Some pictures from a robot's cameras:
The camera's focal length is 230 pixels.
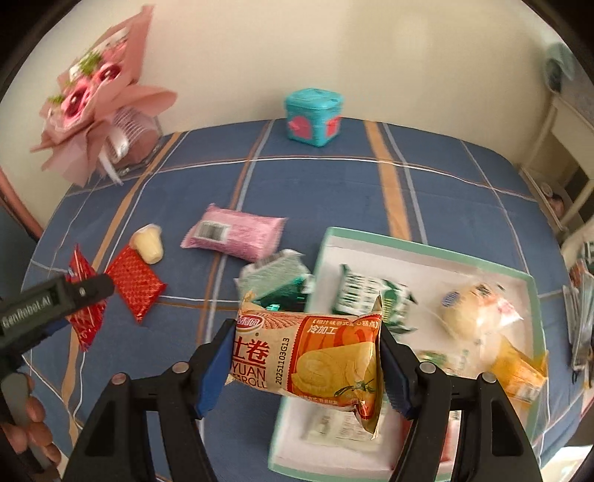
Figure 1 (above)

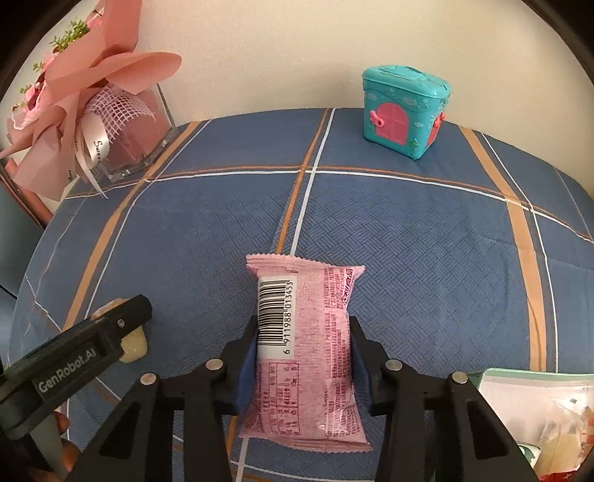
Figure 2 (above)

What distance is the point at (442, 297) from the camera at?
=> It's 4.9 inches away.
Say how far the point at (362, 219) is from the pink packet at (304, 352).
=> I'd say 4.2 inches.
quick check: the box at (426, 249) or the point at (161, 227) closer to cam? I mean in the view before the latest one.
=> The box at (426, 249) is the nearer one.
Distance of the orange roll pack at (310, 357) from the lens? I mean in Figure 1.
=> That's 3.4 inches.
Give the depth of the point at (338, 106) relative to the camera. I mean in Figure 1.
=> Depth: 11.9 inches.
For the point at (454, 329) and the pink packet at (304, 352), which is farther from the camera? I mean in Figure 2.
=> The point at (454, 329) is more distant.
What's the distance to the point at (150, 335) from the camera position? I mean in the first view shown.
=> 8.0 inches from the camera.
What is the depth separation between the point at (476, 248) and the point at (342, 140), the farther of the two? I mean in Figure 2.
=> It's 3.2 inches farther away.
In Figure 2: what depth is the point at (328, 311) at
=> It's 3.8 inches away.
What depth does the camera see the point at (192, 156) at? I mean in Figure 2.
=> The camera is 9.6 inches from the point at (192, 156).
